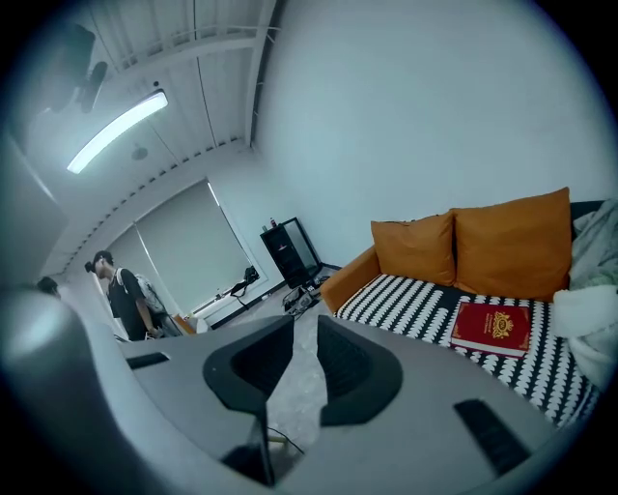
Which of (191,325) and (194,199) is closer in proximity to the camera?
(191,325)

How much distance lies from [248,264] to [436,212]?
8.997 ft

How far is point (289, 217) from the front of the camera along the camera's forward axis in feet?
8.57

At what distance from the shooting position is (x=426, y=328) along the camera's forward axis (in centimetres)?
44.3

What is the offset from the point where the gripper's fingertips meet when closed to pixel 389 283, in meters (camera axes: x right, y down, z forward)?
(0.515, 0.181, 0.720)

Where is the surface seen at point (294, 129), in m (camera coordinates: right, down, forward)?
(-0.143, -1.206, 1.268)

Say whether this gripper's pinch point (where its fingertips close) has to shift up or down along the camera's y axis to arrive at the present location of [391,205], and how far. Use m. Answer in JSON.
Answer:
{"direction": "up", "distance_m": 0.325}

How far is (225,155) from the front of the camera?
88.74 inches

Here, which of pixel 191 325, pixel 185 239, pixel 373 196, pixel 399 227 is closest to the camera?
pixel 399 227

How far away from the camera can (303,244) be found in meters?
2.54

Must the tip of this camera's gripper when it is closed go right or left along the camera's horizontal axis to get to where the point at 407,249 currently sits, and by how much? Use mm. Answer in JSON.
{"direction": "right", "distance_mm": 520}

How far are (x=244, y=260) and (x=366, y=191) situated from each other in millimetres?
2360

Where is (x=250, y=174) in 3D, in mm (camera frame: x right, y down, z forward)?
(-1053, -1315, 2429)

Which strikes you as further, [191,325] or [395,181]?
[191,325]

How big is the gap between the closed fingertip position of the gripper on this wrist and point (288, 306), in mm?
1795

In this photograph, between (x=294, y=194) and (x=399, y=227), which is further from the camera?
(x=294, y=194)

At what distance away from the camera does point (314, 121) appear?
1014mm

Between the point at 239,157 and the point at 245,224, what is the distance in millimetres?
1307

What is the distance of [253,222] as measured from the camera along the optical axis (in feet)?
8.13

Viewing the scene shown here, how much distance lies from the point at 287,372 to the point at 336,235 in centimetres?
145.5

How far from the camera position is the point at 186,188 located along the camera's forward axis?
2.13 meters

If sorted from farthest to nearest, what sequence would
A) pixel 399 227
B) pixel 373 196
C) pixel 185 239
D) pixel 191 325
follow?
pixel 185 239, pixel 191 325, pixel 373 196, pixel 399 227

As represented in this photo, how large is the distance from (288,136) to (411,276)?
176.9 centimetres

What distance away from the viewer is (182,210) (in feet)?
7.16

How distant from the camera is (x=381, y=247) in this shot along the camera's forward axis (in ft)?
2.84

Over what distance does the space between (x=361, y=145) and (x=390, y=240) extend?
2.131ft

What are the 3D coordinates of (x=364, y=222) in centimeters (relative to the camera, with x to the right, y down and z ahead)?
(48.9, -20.1, 120.9)
